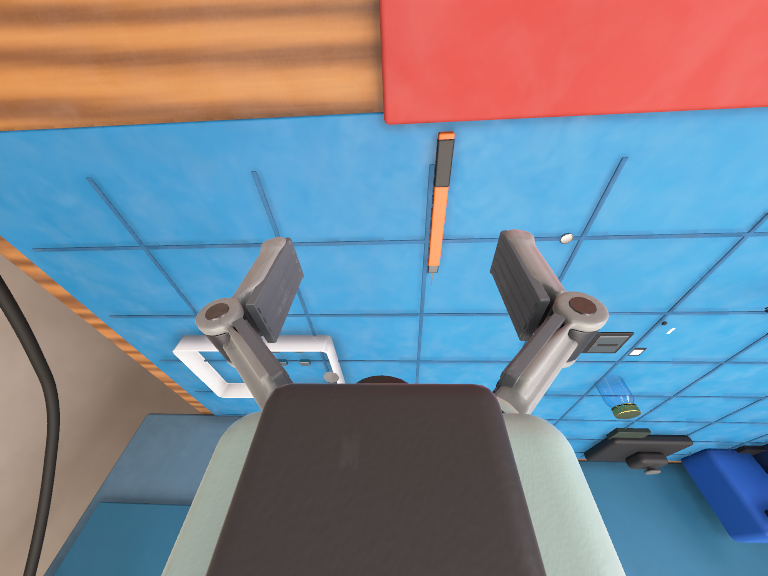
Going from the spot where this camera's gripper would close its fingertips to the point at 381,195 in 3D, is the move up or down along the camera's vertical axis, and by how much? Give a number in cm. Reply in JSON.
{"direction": "up", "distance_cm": 9.3}

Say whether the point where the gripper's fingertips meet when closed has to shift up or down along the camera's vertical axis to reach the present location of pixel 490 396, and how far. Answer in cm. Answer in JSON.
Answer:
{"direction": "down", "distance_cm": 3.1}

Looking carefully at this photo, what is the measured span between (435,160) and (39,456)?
182.5cm

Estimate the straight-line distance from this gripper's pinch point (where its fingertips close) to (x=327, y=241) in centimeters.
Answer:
25.7

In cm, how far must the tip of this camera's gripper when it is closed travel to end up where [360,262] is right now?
26.6

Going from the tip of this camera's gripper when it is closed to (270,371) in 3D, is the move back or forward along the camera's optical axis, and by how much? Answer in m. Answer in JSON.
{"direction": "back", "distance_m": 0.057}

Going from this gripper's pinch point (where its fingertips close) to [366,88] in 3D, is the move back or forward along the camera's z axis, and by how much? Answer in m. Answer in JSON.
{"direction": "forward", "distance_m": 0.124}

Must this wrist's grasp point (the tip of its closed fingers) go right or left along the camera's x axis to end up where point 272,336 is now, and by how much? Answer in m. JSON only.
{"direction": "left", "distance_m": 0.051}

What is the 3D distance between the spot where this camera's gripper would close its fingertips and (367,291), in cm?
30.5

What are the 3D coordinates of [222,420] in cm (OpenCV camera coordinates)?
(-48.0, 39.3, 81.2)

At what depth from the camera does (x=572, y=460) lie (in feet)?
0.158

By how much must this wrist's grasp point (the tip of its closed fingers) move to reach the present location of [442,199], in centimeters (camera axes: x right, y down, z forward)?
(6.3, -8.6, 18.4)

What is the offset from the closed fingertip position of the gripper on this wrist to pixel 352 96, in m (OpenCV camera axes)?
(-0.035, -0.168, 0.128)

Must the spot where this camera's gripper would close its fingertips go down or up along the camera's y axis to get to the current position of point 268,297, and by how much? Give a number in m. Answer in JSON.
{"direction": "down", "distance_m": 0.021}

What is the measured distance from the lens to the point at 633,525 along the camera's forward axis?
0.881 m

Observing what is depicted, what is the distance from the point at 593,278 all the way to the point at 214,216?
536mm

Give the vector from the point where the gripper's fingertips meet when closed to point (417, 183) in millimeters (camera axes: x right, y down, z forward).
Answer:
(33, -103, 179)

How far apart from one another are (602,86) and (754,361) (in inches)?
27.08

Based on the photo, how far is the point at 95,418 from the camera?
50.84 inches

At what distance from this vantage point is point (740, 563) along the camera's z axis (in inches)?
31.89
